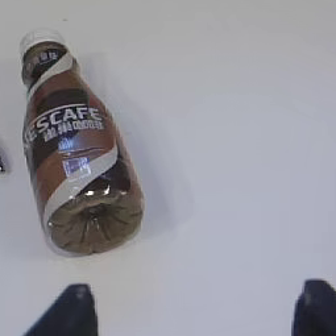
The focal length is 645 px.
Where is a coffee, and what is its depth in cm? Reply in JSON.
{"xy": [73, 146], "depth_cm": 35.7}
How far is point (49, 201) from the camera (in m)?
0.344
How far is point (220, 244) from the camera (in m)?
0.384
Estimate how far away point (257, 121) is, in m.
0.444
